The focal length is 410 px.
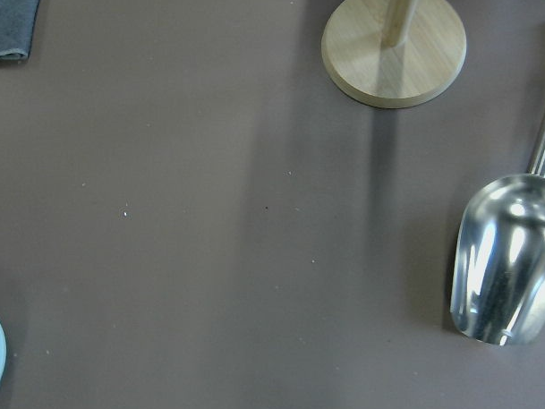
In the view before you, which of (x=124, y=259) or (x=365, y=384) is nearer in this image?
(x=365, y=384)

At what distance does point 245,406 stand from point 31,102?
16.24 inches

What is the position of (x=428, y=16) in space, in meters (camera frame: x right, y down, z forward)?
(0.165, -0.199, 0.439)

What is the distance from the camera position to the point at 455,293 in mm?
356

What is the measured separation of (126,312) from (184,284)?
0.063 m

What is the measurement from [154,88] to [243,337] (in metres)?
0.290

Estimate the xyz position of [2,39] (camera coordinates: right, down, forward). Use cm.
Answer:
(-32.9, -20.1, 49.9)

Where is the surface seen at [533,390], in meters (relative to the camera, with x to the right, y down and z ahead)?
(0.219, 0.156, 0.347)

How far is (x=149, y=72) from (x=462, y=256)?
38.2 cm

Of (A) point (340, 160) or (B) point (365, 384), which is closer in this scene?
(B) point (365, 384)

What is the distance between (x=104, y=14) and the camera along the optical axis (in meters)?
0.505

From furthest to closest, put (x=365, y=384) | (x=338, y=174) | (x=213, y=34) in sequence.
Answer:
(x=213, y=34) → (x=338, y=174) → (x=365, y=384)

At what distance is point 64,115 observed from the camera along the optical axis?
0.473 metres

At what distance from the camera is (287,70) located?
455mm

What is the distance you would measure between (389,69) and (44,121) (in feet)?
1.277

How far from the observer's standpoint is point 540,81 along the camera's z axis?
418mm

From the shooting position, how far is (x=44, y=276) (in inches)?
16.72

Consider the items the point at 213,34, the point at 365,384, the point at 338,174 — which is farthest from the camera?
the point at 213,34

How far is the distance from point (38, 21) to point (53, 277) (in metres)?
0.325

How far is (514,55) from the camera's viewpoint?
429 millimetres

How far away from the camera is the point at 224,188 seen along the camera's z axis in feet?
1.400

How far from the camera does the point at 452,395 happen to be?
353 mm

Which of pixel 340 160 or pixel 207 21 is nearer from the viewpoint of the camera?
pixel 340 160
